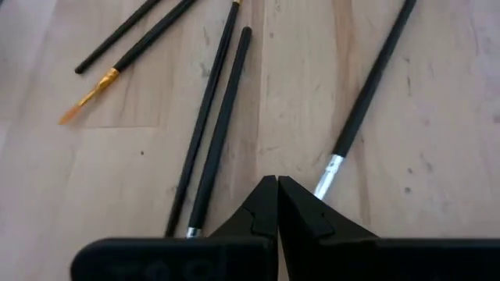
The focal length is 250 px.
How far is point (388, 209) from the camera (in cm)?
10.8
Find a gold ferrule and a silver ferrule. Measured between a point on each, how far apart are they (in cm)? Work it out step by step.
Gold ferrule: pixel (110, 77), depth ≈ 15.1 cm
Silver ferrule: pixel (336, 161), depth ≈ 11.8 cm
Difference in the image plane ≈ 13.3 cm
Depth difference = 15.1 − 11.8 = 3.3 cm
Distance = √(difference in the image plane² + depth difference²) = √(13.3² + 3.3²) = 13.7 cm
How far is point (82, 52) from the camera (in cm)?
16.3
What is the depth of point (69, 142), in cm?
14.3
